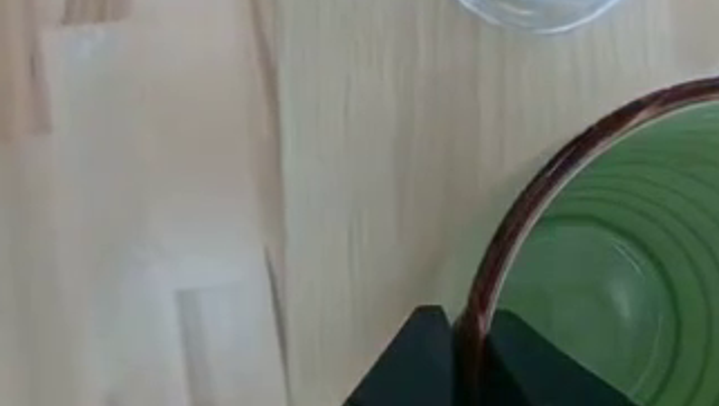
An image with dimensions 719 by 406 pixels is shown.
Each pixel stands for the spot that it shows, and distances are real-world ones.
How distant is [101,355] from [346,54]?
0.684 feet

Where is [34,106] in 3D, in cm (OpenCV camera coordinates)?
(-14.9, -4.4, 34.8)

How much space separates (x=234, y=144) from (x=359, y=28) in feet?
0.514

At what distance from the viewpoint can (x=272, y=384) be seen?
0.344m

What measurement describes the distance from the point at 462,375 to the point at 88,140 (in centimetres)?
29.2

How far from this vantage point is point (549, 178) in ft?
0.319

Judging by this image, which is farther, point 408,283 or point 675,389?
point 408,283

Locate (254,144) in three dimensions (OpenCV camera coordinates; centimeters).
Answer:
(-4.9, -2.8, 35.2)

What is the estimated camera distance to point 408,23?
0.208m

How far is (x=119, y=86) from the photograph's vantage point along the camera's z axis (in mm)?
351

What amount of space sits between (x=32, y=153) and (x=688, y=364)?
30.1cm

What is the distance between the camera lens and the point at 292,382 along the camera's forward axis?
20.0 cm

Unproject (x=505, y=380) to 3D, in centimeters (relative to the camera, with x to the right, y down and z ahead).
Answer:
(1.7, 2.1, 8.5)

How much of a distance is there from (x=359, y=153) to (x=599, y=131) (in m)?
0.111

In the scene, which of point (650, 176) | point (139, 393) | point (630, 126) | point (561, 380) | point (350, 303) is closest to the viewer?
point (561, 380)

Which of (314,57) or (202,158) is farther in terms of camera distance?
(202,158)

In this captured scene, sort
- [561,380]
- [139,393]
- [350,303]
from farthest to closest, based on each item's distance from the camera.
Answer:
[139,393] > [350,303] > [561,380]

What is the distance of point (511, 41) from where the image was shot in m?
0.210

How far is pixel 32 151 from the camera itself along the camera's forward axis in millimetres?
347

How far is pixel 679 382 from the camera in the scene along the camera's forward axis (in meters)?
0.151

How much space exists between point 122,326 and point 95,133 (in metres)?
0.090

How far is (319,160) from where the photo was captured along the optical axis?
0.205m

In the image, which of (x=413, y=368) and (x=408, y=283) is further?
(x=408, y=283)
